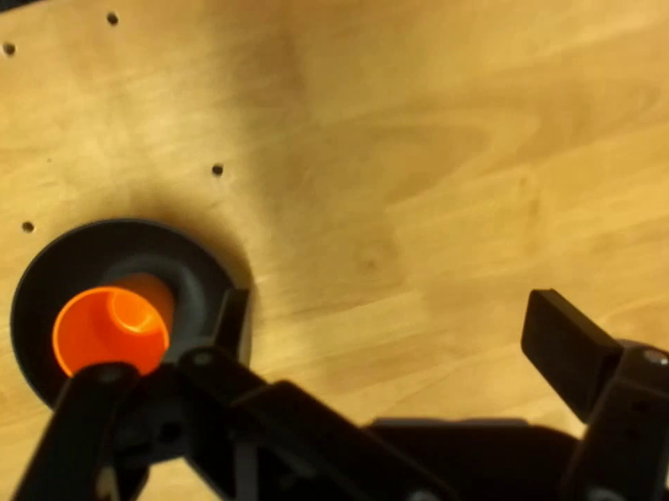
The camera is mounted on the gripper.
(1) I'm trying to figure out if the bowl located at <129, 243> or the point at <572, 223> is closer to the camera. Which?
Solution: The bowl located at <129, 243>
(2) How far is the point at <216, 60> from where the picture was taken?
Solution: 38.6 centimeters
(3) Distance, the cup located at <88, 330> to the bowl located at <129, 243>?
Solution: 7.4 centimeters
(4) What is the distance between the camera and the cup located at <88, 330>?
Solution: 38.0 centimeters
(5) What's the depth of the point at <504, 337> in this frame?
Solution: 47.1 centimeters
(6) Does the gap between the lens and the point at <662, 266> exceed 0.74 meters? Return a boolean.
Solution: False
